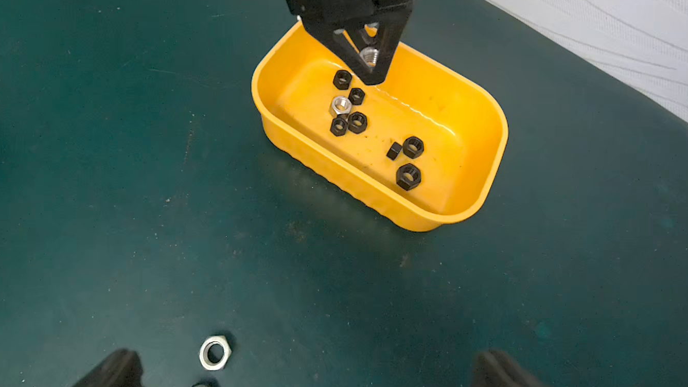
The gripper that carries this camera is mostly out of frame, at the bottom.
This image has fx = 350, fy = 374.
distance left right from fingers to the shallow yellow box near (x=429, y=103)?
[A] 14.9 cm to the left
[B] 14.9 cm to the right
[B] 14.9 cm to the right
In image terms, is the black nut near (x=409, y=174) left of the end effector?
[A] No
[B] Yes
[A] No
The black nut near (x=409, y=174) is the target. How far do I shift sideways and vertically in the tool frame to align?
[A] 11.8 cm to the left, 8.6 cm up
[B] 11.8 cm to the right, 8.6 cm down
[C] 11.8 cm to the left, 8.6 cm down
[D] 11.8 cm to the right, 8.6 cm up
[B] 11.8 cm to the right, 8.6 cm down
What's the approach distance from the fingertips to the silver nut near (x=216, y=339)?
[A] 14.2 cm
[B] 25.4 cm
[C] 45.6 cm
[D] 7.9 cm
[A] 14.2 cm
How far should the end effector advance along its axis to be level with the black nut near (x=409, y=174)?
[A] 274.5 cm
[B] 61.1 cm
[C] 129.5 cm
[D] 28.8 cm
[D] 28.8 cm
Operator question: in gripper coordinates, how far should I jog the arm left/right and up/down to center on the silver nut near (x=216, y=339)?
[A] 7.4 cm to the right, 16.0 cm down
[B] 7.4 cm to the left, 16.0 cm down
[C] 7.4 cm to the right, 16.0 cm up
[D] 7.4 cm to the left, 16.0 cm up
[B] 7.4 cm to the left, 16.0 cm down
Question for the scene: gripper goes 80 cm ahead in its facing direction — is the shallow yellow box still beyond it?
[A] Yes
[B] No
[B] No
